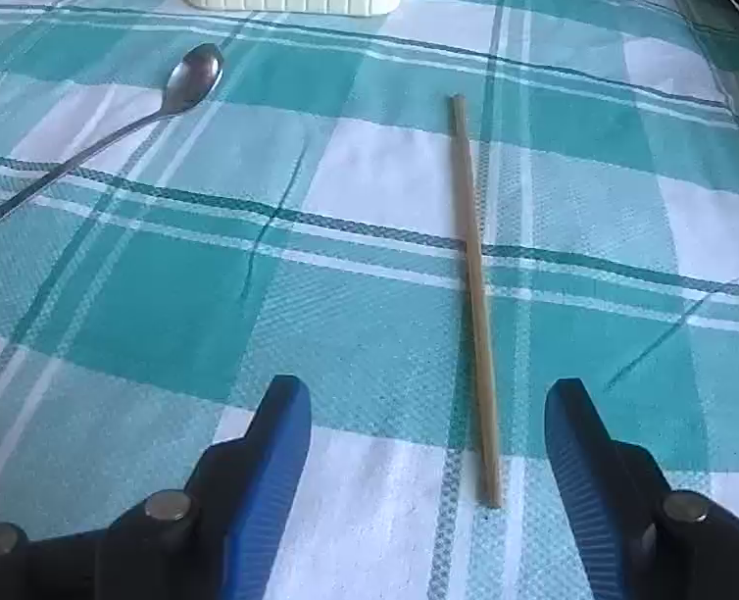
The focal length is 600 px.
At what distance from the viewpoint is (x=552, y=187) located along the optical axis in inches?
11.13

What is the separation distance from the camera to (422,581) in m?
0.166

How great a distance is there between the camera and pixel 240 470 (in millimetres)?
92

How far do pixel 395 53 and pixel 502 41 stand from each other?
0.265 feet

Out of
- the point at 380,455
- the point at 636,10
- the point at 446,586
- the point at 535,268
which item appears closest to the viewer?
the point at 446,586

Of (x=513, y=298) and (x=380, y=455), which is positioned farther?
(x=513, y=298)

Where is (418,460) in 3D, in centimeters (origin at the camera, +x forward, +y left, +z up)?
(19.3, -1.5, -5.3)

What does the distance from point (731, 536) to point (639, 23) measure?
46.9 centimetres

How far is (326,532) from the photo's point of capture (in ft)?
0.574

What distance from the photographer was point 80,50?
1.122ft

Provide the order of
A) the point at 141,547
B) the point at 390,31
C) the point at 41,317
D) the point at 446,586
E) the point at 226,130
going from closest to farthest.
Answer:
1. the point at 141,547
2. the point at 446,586
3. the point at 41,317
4. the point at 226,130
5. the point at 390,31

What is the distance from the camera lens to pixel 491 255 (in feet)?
0.831

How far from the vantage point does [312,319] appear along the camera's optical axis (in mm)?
227

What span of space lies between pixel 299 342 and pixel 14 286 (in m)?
0.126

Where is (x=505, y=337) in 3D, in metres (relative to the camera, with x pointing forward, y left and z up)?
(0.227, -0.052, -0.015)

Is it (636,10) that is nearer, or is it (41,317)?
(41,317)

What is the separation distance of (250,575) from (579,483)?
5.5 centimetres

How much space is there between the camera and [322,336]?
22.2 cm

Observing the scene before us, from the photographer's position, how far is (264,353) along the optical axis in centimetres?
21.5

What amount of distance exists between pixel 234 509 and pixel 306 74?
0.978 ft

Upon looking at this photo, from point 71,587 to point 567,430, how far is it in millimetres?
86

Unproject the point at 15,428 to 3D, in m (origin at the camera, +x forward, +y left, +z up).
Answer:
(0.183, 0.125, -0.048)

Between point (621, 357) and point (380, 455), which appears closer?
point (380, 455)
